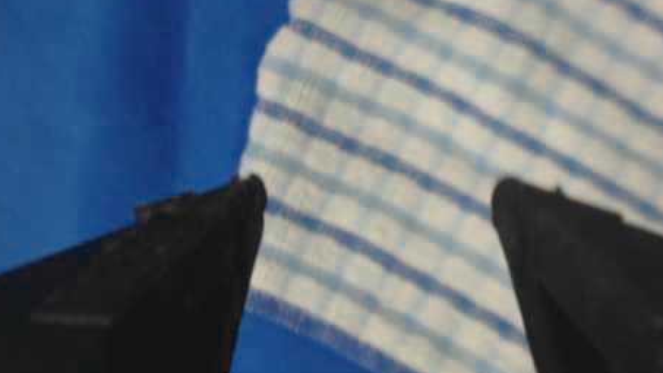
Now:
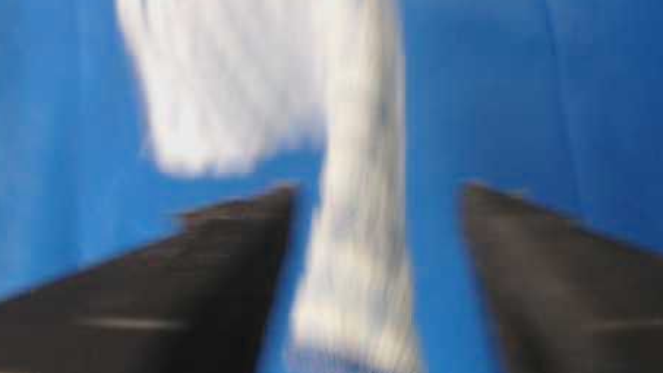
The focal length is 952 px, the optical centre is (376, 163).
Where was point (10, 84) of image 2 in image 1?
out of view
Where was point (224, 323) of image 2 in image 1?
on the gripper
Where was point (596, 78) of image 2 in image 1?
out of view
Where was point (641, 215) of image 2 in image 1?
out of view
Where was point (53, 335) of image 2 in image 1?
on the gripper
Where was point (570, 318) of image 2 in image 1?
on the gripper
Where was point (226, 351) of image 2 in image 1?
on the gripper
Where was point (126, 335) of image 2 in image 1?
on the gripper
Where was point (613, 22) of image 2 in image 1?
out of view
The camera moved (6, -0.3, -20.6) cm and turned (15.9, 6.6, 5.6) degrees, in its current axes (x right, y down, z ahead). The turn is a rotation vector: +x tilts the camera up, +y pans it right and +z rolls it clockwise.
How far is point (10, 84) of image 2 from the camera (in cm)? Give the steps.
Match in image 1: out of view, so can't triangulate
Estimated depth ≈ 52.9 cm
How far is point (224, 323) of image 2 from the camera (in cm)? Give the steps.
Match in image 1: it moves with the camera, so can't triangulate
Estimated depth ≈ 11.9 cm
